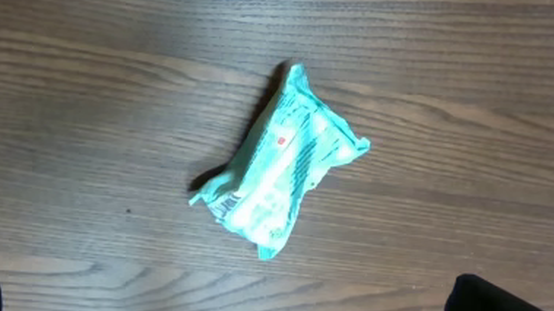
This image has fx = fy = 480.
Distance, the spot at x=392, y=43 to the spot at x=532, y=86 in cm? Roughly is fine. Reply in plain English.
Straight line: 12 centimetres.
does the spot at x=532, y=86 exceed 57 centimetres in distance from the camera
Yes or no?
no
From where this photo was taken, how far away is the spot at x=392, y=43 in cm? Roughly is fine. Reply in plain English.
Estimated at 34 centimetres.
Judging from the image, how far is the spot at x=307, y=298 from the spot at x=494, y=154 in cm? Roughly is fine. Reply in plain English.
Somewhere around 19 centimetres.
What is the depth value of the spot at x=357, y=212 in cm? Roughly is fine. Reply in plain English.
Estimated at 39 centimetres.
